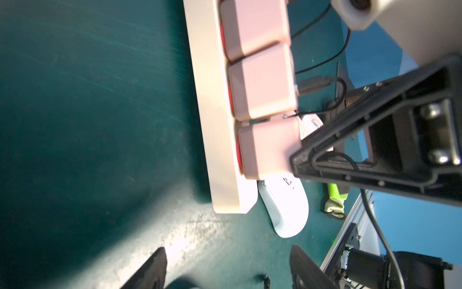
left-right and up-down from the tool axis to the pale pink cube adapter at pixel [255, 20] - 18 mm right, 114 mm up
gripper aim correction toward the long power strip at pixel [233, 191] - 4 mm right, 5 mm up
forward gripper travel left to the pale pink cube adapter at pixel [255, 20] - 67 mm
fingertip plane to the long power strip at pixel [233, 191] - 43 mm
